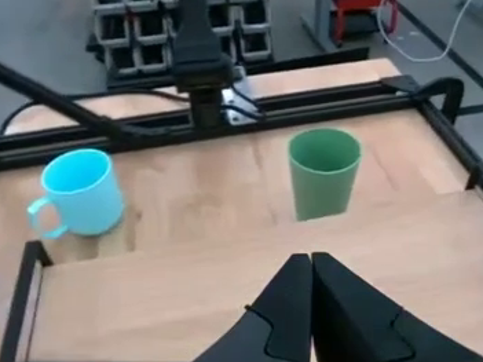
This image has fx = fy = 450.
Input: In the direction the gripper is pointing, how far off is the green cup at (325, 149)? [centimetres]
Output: 42.8
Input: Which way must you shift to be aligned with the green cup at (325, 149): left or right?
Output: right
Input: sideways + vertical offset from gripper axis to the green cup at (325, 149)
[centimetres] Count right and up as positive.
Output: (6.2, -8.3)
